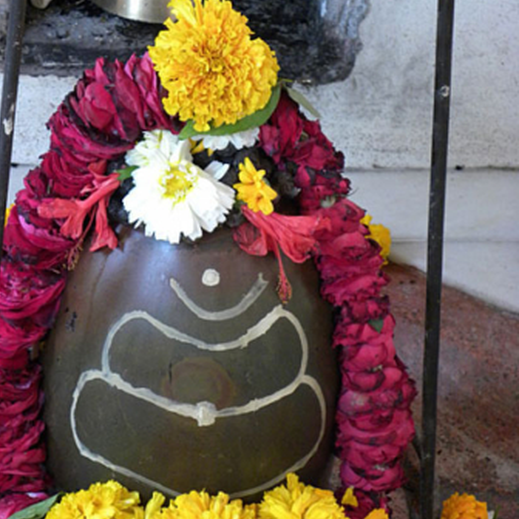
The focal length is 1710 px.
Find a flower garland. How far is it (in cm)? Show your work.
Location: (147, 136)
Opposite edges: (54, 113), (411, 433)
Apparent size = √((411 - 54)² + (433 - 113)²) = 479 px
Physical size ≈ 24.7 cm
Distance = focal length × physical size / apparent size = 1710 × 24.7 / 479 = 88.2 cm
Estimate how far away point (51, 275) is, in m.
0.905
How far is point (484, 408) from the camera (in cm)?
110.8
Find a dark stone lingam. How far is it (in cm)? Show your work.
Location: (189, 369)
Opposite edges: (44, 363), (337, 376)
Apparent size = √((337 - 44)² + (376 - 363)²) = 293 px
Physical size ≈ 15.2 cm
Distance = focal length × physical size / apparent size = 1710 × 15.2 / 293 = 88.7 cm
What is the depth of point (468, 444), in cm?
108.1
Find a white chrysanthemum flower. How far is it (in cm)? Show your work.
Location: (175, 190)
Opposite edges: (135, 147), (212, 230)
Apparent size = √((212 - 135)² + (230 - 147)²) = 113 px
Physical size ≈ 5.6 cm
Distance = focal length × physical size / apparent size = 1710 × 5.6 / 113 = 84.7 cm
